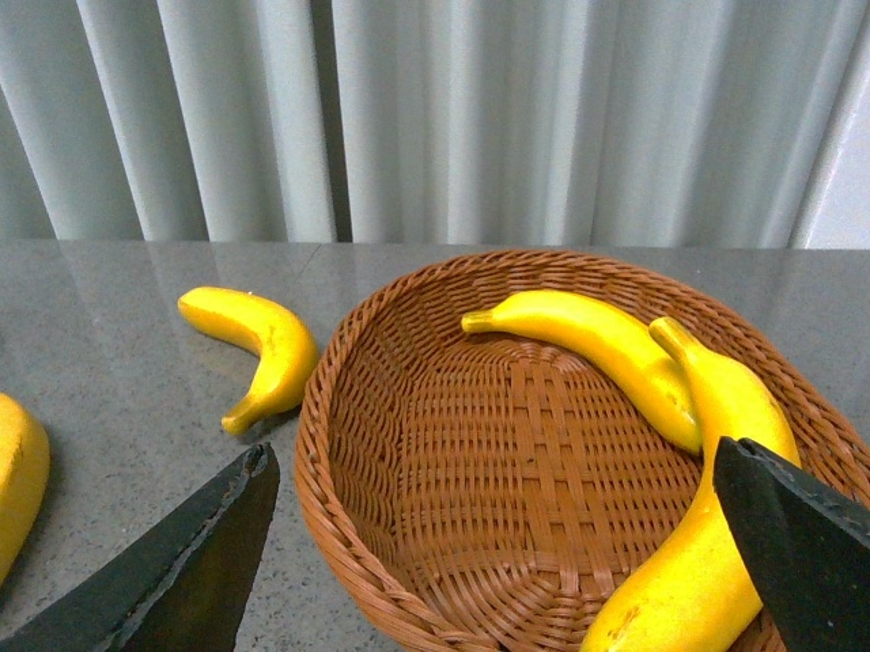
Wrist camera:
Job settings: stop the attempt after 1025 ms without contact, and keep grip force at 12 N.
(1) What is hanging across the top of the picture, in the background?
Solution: Pale gray curtains
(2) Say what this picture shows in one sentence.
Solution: A robot gripper is over a gray speckled surface with a brown woven basket holding two bananas, and more yellow items lie outside it.
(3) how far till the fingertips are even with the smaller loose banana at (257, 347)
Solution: Approx. 254 mm.
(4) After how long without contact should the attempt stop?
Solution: The attempt should stop after 1025 ms without contact.
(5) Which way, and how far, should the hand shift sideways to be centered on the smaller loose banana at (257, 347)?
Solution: Left by 137 mm.
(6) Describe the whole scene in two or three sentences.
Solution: A round brown wicker basket with two yellow bananas in it sits on a gray speckled surface. Another banana lies to the left of the basket, and a yellow object is partly cut off at the left edge. Pale gray curtains hang in the background, and two dark gripper fingers reach in from the lower corners.
